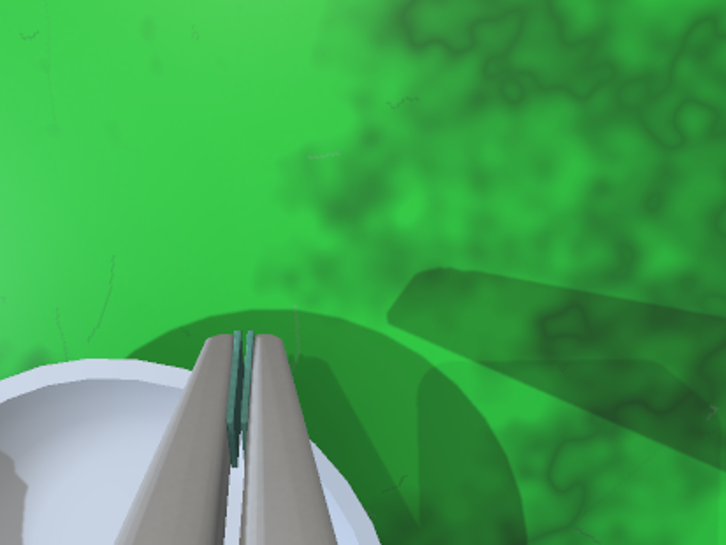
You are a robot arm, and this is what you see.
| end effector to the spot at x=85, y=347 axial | 0.7 in |
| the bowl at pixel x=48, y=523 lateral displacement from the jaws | 1.4 in to the left |
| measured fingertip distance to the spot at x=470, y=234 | 1.6 in |
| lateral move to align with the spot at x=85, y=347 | 1.2 in to the left |
